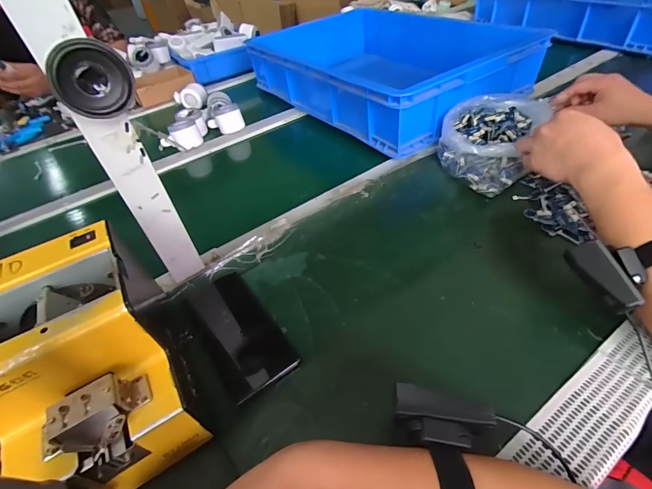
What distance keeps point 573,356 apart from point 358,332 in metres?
0.21

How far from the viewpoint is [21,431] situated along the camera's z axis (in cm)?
24.6

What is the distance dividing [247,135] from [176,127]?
5.85 inches

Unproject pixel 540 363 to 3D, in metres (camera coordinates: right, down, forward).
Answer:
(0.212, 0.117, 0.326)

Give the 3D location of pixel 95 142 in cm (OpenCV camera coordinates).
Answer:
(-20.4, -9.0, 29.3)

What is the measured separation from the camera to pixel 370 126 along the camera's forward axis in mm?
612

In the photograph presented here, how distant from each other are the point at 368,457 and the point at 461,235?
0.32 metres

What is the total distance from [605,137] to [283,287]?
405 millimetres

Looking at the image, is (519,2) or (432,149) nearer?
(432,149)

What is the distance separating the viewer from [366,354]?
0.35 metres

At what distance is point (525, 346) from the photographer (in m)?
0.34

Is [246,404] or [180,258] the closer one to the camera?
[246,404]

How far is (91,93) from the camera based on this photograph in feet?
0.85

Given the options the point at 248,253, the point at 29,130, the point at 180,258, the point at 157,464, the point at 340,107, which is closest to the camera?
the point at 157,464

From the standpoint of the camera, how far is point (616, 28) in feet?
2.69

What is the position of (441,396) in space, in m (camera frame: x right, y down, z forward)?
(0.089, 0.117, 0.256)

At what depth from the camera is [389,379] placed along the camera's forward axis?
12.86 inches

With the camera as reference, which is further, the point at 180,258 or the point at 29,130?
the point at 29,130

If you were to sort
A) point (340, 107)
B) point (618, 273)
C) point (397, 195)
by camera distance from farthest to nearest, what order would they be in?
1. point (340, 107)
2. point (397, 195)
3. point (618, 273)

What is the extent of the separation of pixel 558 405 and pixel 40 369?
1.371 feet

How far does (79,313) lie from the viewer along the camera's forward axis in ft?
0.77

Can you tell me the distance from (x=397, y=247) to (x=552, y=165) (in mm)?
213

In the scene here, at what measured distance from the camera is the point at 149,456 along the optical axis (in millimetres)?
264
